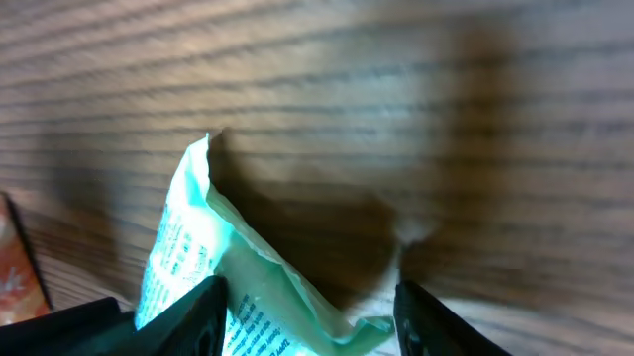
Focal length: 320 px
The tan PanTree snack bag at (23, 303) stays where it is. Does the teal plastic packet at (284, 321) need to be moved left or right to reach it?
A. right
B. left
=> B. left
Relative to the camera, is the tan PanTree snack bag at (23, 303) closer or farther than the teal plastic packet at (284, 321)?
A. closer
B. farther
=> B. farther
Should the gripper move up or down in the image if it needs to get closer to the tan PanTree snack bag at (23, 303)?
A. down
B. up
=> A. down
